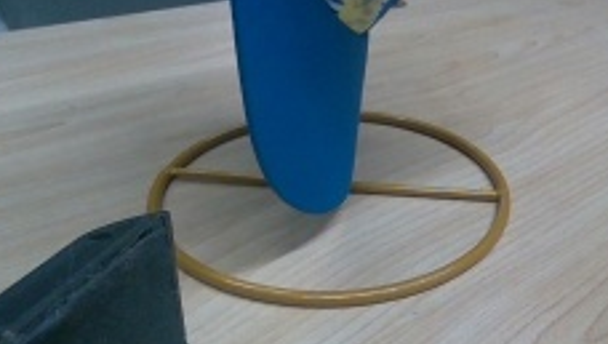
Tell me how far into the scene point (604, 102) sits, measured from the camera.
=> Its depth is about 350 millimetres.
Tell me how far into the scene point (489, 94) sits, measured from the camera.
=> Its depth is about 366 millimetres.
Tell me how far into the scene point (481, 110) sits, measured from the camera.
=> Its depth is about 344 millimetres.
Tell me how far into the scene point (212, 188) sits, measured from the camera.
=> Its depth is about 276 millimetres.
